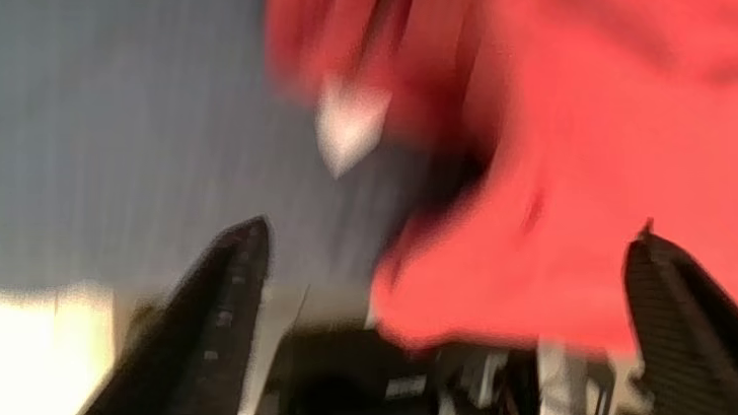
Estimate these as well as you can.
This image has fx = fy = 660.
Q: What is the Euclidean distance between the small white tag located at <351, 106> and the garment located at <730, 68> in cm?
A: Looks like 12.7 centimeters.
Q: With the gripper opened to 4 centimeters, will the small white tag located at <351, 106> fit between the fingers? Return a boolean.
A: true
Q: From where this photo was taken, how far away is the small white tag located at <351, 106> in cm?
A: The camera is 17.4 centimeters from the small white tag located at <351, 106>.
